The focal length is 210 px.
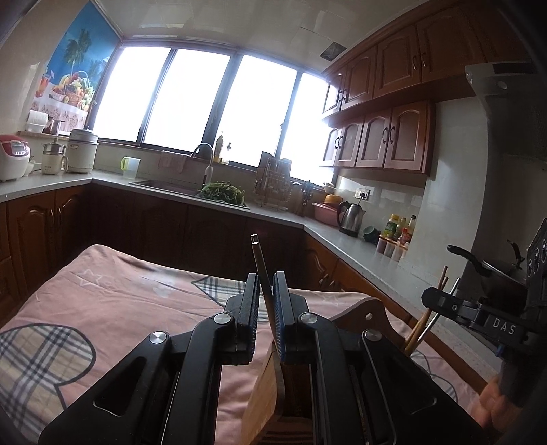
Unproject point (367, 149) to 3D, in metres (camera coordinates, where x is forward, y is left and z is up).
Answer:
(1.226, -0.693, 0.499)

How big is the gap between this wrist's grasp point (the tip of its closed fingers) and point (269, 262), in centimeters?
122.5

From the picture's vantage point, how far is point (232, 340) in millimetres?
72

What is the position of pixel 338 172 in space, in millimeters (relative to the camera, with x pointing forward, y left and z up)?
(2046, -777, 545)

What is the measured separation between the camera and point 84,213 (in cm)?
98.9

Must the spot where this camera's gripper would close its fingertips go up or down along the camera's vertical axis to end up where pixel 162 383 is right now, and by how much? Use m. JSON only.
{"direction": "down", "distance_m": 0.017}

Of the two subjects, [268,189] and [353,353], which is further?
[268,189]

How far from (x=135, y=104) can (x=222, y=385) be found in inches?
89.68

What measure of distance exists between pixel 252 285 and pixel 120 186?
51.24 inches

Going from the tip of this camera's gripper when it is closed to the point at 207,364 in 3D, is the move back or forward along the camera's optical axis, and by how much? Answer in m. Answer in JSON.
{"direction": "back", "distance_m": 0.077}

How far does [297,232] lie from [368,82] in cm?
114.1

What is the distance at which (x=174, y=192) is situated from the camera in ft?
4.098

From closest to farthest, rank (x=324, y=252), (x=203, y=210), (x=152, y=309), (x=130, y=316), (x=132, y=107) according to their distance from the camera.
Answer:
(x=130, y=316), (x=152, y=309), (x=324, y=252), (x=203, y=210), (x=132, y=107)

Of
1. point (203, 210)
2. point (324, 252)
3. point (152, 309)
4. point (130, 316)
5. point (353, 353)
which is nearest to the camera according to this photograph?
point (353, 353)

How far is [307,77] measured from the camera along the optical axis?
1.806m

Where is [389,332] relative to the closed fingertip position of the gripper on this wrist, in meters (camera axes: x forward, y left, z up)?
(0.019, -0.116, -0.063)

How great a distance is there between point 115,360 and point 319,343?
266 mm

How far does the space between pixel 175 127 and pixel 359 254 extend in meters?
1.838

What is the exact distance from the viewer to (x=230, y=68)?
164.5 centimetres

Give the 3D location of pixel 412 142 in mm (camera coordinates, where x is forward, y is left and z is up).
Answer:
(826, -772, 425)

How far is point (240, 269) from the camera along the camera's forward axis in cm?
132.1

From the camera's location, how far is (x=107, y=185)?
3.380ft

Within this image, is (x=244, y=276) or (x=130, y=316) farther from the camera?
(x=244, y=276)

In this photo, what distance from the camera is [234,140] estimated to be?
184.2 centimetres

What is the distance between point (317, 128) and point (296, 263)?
55.91 inches

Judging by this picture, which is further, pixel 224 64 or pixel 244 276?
pixel 224 64

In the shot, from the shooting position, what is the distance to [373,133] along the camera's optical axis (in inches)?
45.61
